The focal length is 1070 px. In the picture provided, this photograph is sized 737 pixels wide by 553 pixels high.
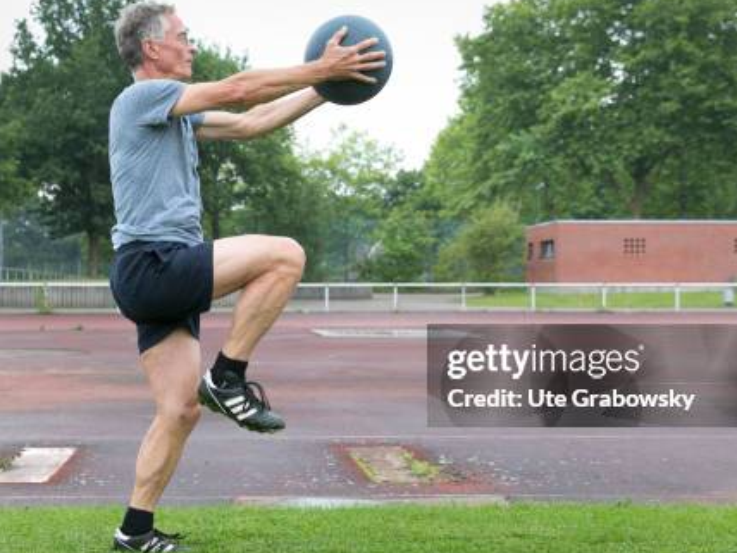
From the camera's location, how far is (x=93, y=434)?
34.7 ft

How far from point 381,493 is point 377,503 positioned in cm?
77

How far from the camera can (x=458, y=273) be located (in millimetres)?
50585

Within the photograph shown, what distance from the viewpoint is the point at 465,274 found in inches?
1966

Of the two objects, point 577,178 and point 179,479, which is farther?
point 577,178

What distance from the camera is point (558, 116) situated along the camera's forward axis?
51969 millimetres

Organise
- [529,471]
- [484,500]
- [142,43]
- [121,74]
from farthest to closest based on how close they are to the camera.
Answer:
[121,74]
[529,471]
[484,500]
[142,43]

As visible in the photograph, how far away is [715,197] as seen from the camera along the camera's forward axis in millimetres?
64643

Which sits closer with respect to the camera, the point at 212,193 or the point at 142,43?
the point at 142,43

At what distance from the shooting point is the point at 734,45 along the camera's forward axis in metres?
52.7

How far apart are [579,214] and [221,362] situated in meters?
60.6

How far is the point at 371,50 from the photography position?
507cm

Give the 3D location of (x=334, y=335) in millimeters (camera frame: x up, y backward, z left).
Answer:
(-1443, -26281, 830)

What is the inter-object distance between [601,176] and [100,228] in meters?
26.0

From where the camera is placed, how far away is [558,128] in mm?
53392

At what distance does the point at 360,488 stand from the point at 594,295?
36347 mm

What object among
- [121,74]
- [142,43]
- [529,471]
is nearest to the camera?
[142,43]

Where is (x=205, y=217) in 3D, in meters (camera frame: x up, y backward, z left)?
(3.25, -58.87, 9.04)

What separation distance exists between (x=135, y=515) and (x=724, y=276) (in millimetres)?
49960

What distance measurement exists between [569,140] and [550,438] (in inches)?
1756

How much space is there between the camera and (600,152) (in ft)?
175

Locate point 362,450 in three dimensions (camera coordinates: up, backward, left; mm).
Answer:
(-1602, -9845, 57)

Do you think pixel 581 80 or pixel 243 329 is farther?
pixel 581 80
